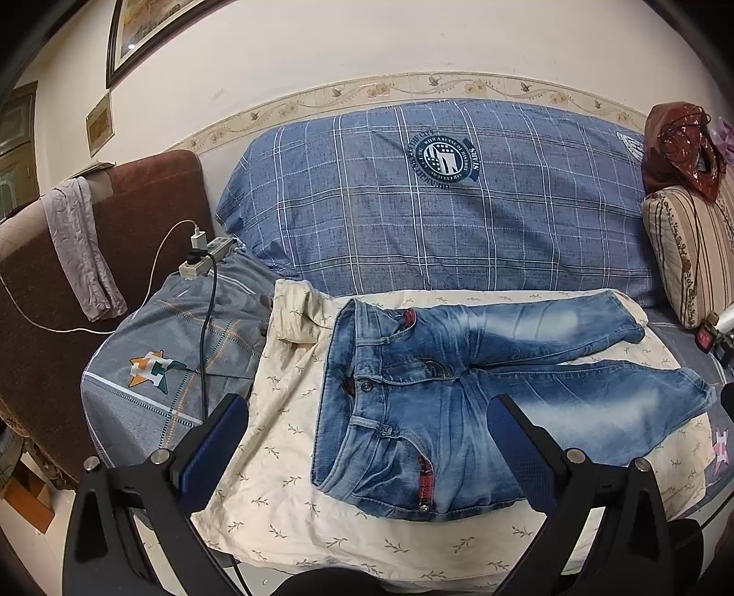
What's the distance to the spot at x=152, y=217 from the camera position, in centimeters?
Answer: 64.1cm
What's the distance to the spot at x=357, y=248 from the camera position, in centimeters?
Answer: 59.0cm
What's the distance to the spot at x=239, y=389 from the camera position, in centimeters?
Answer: 39.4cm
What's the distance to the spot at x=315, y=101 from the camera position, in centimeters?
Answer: 68.4cm
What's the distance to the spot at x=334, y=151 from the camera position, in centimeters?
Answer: 55.3cm
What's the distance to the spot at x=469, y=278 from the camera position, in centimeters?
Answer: 56.1cm
